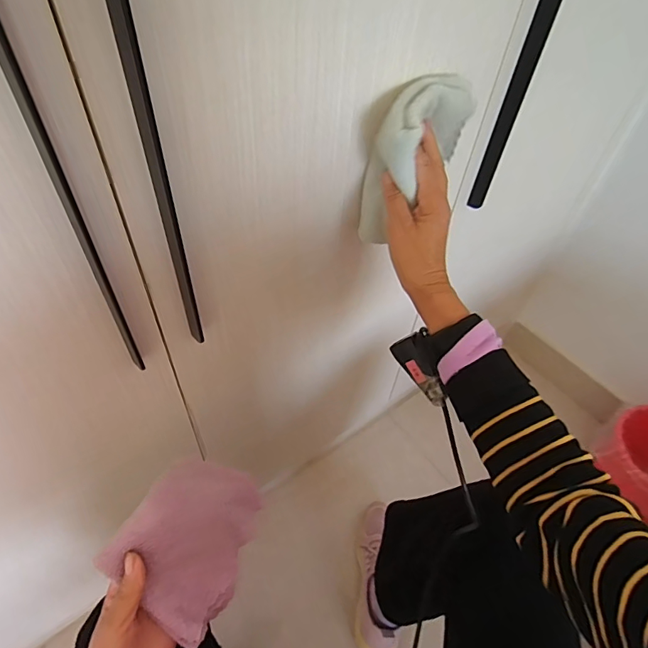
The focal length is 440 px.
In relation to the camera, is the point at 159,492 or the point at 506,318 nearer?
the point at 159,492

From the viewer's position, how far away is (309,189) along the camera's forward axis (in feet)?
1.369

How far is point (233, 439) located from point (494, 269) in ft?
3.061

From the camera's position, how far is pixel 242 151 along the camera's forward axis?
346 mm

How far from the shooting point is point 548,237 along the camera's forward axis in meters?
1.093

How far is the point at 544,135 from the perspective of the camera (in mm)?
1059

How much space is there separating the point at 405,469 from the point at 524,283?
1.966ft

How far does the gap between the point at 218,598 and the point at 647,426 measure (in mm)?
962

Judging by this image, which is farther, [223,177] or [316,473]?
[316,473]

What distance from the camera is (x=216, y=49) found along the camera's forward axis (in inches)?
11.12

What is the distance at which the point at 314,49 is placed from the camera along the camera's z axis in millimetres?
325

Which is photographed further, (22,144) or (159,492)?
(159,492)

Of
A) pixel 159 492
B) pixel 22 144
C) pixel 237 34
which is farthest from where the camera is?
pixel 159 492

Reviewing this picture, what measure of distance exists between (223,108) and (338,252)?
0.222m

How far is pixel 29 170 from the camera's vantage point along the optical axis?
10.27 inches

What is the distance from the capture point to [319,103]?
36.0 centimetres

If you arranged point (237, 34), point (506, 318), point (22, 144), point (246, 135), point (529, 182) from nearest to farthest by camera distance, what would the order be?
point (22, 144)
point (237, 34)
point (246, 135)
point (529, 182)
point (506, 318)

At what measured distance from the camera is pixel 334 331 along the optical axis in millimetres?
639

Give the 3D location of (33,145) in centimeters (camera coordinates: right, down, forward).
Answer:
(-17.2, -10.6, 25.4)

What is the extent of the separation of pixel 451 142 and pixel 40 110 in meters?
0.389

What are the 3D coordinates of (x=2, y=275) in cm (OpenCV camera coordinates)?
(-21.7, -3.2, 28.9)

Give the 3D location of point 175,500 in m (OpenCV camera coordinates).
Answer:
(-0.128, 0.152, 0.376)

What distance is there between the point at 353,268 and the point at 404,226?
14.7 cm
